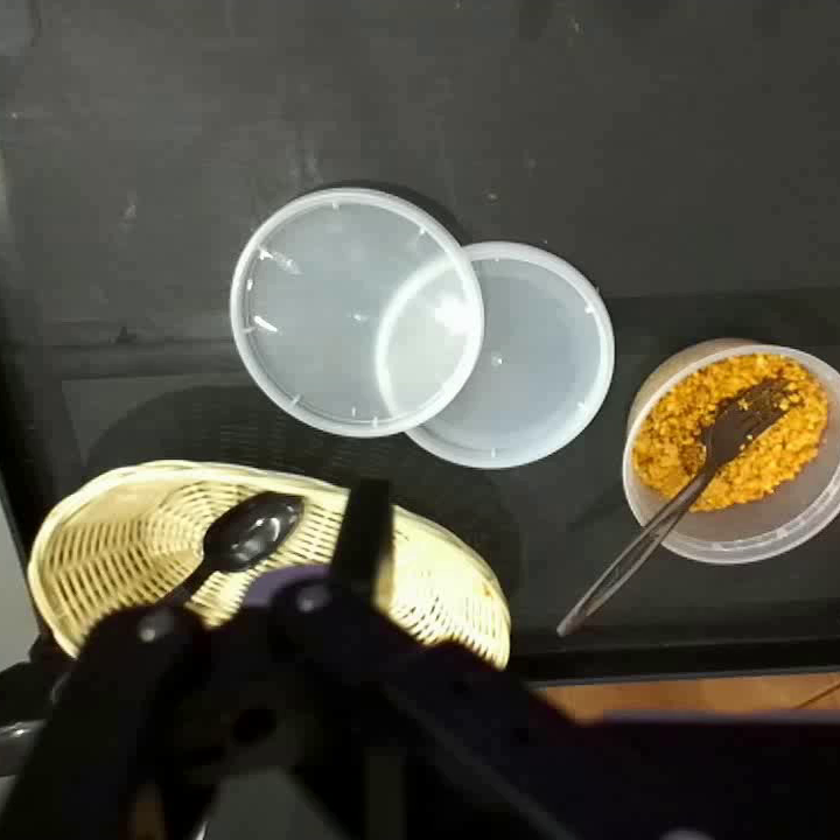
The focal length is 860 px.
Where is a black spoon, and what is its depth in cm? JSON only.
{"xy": [252, 529], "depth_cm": 44.7}
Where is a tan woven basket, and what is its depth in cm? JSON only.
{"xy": [117, 550], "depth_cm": 44.9}
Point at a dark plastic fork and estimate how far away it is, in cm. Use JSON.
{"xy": [755, 410], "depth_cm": 43.6}
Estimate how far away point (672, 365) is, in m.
0.420
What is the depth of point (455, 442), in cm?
44.6
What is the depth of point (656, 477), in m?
0.447
